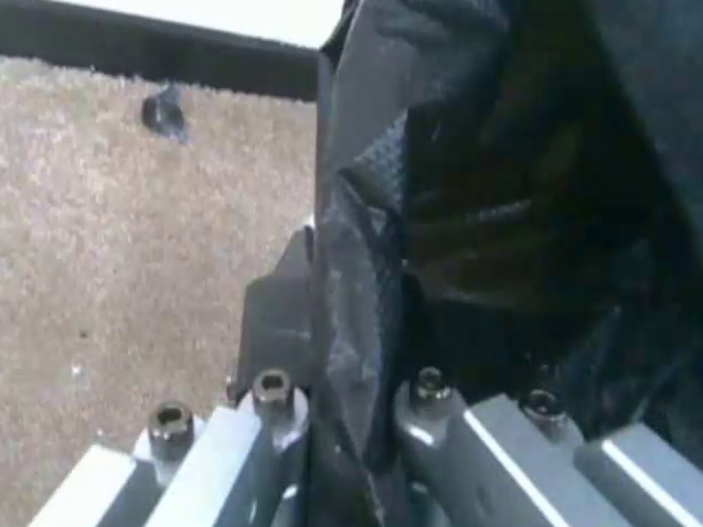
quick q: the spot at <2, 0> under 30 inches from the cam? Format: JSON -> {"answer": true}
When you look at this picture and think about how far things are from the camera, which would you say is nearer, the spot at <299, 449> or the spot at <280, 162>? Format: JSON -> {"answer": "spot at <299, 449>"}
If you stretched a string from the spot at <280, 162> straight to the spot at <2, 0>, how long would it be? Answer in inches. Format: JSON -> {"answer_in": 10.7}
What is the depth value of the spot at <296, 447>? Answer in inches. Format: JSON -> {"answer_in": 3.9}
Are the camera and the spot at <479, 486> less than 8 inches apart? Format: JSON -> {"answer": true}
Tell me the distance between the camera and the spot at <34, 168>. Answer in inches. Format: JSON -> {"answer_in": 16.8}
